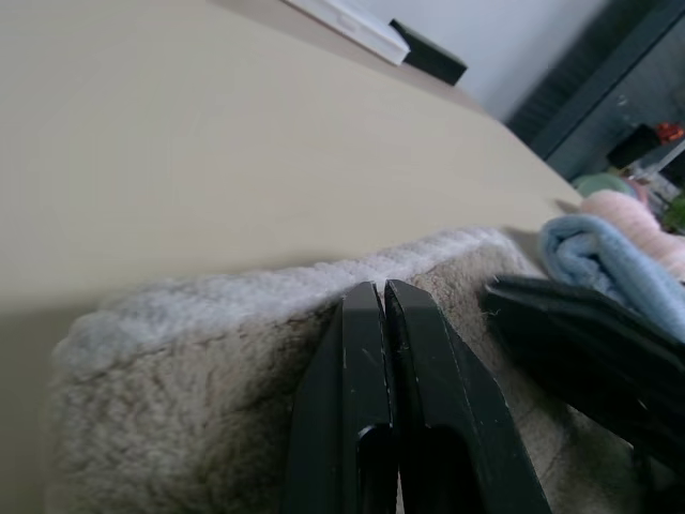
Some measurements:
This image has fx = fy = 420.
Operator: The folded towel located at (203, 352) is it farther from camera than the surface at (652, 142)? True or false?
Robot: False
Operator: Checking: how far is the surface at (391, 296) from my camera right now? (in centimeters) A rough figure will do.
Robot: 9 centimeters
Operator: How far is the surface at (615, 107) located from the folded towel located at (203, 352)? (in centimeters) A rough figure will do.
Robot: 119 centimeters
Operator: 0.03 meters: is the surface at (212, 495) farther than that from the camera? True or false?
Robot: True
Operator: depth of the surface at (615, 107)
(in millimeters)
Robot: 985 millimeters
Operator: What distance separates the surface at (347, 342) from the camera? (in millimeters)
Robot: 70 millimeters
